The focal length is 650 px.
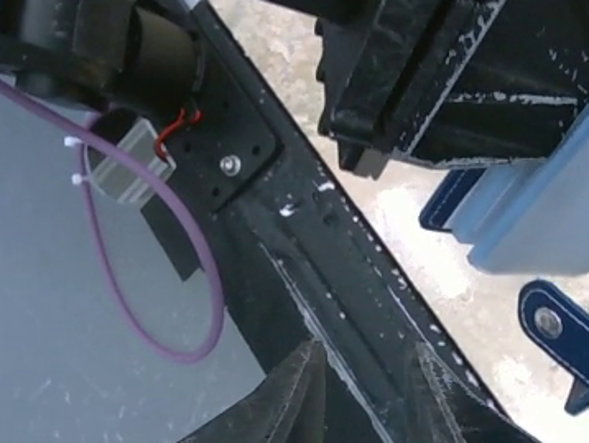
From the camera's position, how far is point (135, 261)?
47.5 cm

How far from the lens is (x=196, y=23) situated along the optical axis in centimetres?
46.3

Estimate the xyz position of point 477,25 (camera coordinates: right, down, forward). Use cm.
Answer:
(3.9, -4.1, 13.6)

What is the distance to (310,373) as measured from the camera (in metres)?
0.12

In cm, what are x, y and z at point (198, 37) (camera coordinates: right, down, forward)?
(-6.3, -12.2, 45.2)

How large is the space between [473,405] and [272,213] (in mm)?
326

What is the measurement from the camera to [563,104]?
0.582 feet

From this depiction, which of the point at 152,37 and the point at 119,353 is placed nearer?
the point at 152,37

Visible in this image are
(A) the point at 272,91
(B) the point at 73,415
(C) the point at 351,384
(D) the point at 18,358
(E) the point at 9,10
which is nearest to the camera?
(E) the point at 9,10

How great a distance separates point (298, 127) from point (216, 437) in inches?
13.55

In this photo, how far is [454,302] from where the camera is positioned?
35.2cm

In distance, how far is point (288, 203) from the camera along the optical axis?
413 mm

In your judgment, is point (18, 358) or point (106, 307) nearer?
point (106, 307)

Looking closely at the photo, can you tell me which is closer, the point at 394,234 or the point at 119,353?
the point at 394,234

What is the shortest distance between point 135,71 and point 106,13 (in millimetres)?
52

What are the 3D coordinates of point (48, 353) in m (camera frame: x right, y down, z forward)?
(-0.190, 0.103, 0.516)

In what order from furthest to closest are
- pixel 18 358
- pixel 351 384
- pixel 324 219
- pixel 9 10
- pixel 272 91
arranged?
pixel 18 358, pixel 272 91, pixel 324 219, pixel 351 384, pixel 9 10

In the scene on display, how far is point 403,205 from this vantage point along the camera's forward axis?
14.73 inches

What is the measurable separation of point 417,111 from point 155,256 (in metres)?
0.34

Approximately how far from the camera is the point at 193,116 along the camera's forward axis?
44.8 centimetres

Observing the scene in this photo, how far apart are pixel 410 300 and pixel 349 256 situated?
4.7 cm

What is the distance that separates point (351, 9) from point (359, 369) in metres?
0.27

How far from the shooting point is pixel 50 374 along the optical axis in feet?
1.68
